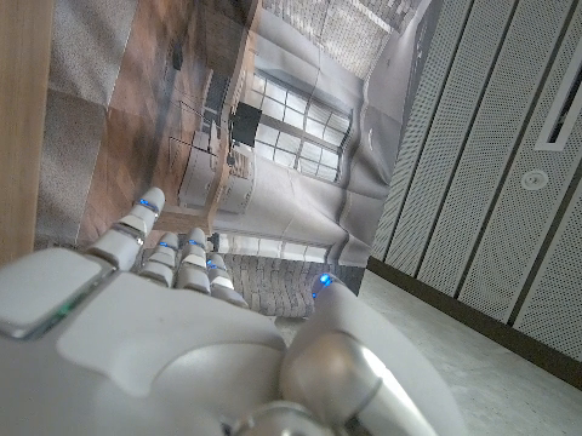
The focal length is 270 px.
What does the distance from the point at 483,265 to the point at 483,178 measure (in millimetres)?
357

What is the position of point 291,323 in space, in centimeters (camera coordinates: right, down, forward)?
(-0.3, 25.6, 70.4)

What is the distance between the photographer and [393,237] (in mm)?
1656

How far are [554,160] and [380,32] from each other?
91.9 centimetres

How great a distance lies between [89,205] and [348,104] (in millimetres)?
607

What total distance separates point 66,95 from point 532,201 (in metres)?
1.529

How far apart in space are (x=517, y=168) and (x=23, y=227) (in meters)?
1.609

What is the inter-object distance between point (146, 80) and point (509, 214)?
1412mm

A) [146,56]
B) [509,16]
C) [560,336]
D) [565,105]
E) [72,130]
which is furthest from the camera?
[509,16]

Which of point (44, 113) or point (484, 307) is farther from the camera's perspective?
point (484, 307)

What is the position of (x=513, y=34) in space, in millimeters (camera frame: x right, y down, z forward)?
(947, -737, 1369)

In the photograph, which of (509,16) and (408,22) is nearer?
(408,22)

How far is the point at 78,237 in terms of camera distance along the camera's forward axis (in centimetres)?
42.9

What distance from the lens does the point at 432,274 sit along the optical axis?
146.2 centimetres

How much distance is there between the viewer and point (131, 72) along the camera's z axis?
0.427 meters

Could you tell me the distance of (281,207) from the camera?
0.642 metres

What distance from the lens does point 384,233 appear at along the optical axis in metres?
1.700

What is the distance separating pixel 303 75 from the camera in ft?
2.011

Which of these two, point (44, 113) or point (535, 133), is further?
point (535, 133)

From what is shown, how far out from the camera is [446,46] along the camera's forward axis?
158.0cm

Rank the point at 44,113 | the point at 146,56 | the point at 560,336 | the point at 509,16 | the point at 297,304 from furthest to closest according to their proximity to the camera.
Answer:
the point at 509,16 → the point at 560,336 → the point at 297,304 → the point at 146,56 → the point at 44,113

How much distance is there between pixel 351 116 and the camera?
70.4cm

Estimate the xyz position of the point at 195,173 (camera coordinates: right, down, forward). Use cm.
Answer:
(-18.9, -8.1, 50.7)
